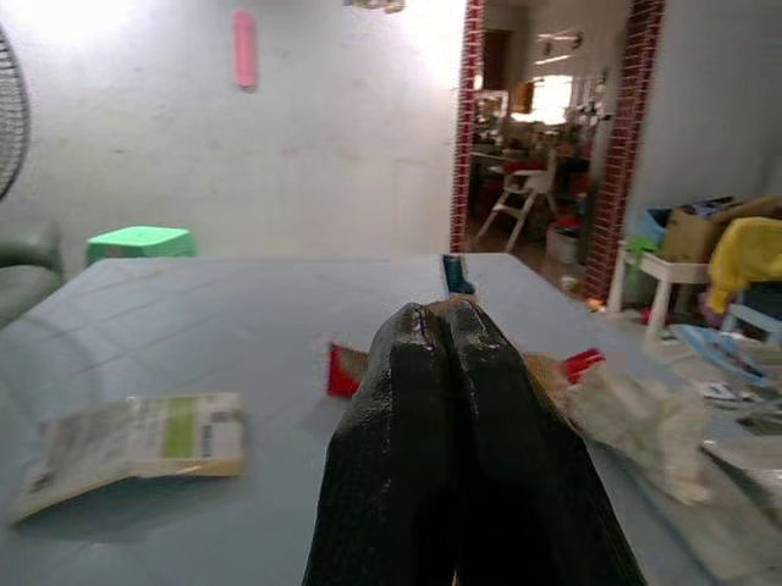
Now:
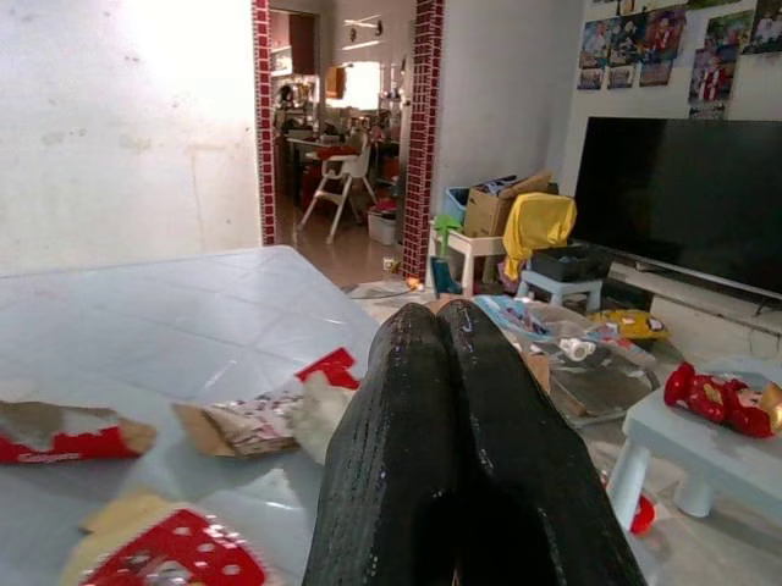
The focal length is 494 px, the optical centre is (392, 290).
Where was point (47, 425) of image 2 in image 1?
hidden
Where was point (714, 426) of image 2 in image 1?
out of view
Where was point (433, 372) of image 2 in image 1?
on the gripper
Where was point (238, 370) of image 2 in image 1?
hidden
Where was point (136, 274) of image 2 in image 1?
[379, 267]
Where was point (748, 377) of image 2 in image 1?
out of view
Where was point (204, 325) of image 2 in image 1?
hidden
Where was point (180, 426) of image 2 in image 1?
hidden
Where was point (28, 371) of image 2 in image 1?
[329, 334]
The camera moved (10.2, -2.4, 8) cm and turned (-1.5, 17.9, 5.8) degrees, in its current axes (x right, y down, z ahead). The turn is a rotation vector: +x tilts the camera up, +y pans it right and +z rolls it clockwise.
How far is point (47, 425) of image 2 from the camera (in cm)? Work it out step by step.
Same point in image 1: hidden, so can't triangulate
Estimated depth ~ 35.9 cm
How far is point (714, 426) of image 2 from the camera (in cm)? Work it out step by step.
Same point in image 1: out of view, so can't triangulate
Estimated depth ~ 89.2 cm
